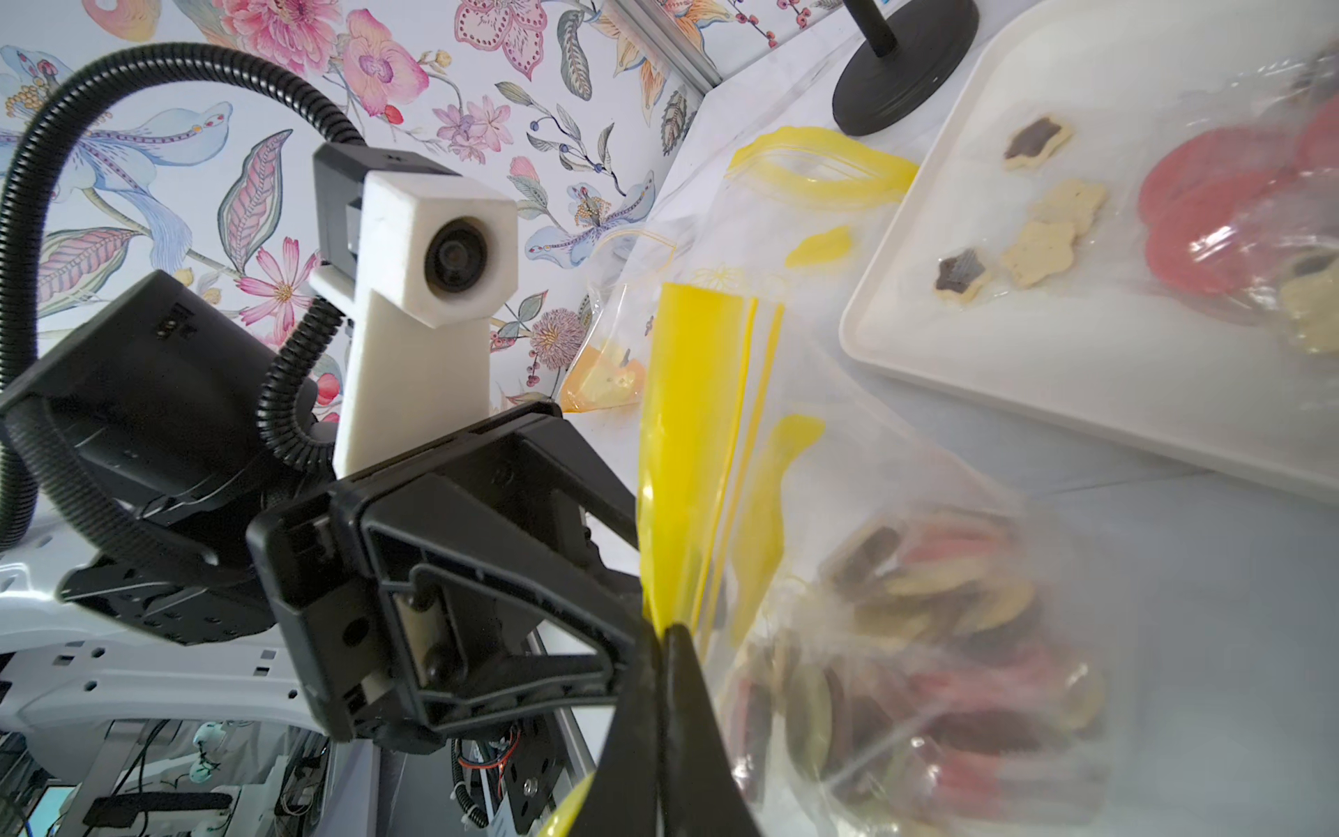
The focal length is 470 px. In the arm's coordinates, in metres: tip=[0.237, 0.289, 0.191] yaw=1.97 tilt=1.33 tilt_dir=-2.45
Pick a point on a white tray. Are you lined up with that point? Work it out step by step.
White tray: at (1095, 356)
Spot straight below the gripper: (1006, 760)
Error right in the image ≈ 0.098 m
Error up in the image ≈ 0.124 m
Image right, in the arm's axes = (cos(yaw), sin(yaw)) = (cos(1.97), sin(1.97)) = (-0.389, 0.921)
Image up, in the arm's axes = (-sin(yaw), cos(yaw)) = (-0.921, -0.389)
Move = error right × image right + error up × image up = 0.098 × (-0.389, 0.921) + 0.124 × (-0.921, -0.389) = (-0.152, 0.042) m
Target = tip + move = (0.237, 0.289) + (-0.152, 0.042) = (0.085, 0.331) m
Length of the move = √((-0.152)² + 0.042²) = 0.158 m
Lined up (within 0.02 m)? 0.158 ≥ 0.02, so no
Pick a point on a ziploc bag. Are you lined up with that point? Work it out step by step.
Ziploc bag: at (783, 239)
Spot straight below the gripper: (1006, 760)
Error right in the image ≈ -0.015 m
Error up in the image ≈ 0.354 m
Image right, in the arm's axes = (cos(yaw), sin(yaw)) = (cos(1.97), sin(1.97)) = (-0.389, 0.921)
Image up, in the arm's axes = (-sin(yaw), cos(yaw)) = (-0.921, -0.389)
Move = error right × image right + error up × image up = -0.015 × (-0.389, 0.921) + 0.354 × (-0.921, -0.389) = (-0.320, -0.152) m
Target = tip + move = (0.237, 0.289) + (-0.320, -0.152) = (-0.083, 0.137) m
Length of the move = √((-0.320)² + (-0.152)²) = 0.354 m
Lined up (within 0.02 m)? 0.354 ≥ 0.02, so no
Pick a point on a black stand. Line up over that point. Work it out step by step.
Black stand: at (899, 68)
Spot straight below the gripper: (1006, 760)
Error right in the image ≈ 0.120 m (measured in the arm's xy plane; from this camera angle, the point appears left of the landing spot)
Error up in the image ≈ 0.397 m
Image right, in the arm's axes = (cos(yaw), sin(yaw)) = (cos(1.97), sin(1.97)) = (-0.389, 0.921)
Image up, in the arm's axes = (-sin(yaw), cos(yaw)) = (-0.921, -0.389)
Move = error right × image right + error up × image up = 0.120 × (-0.389, 0.921) + 0.397 × (-0.921, -0.389) = (-0.412, -0.044) m
Target = tip + move = (0.237, 0.289) + (-0.412, -0.044) = (-0.175, 0.245) m
Length of the move = √((-0.412)² + (-0.044)²) = 0.414 m
Lined up already (within 0.02 m)? 0.414 ≥ 0.02, so no
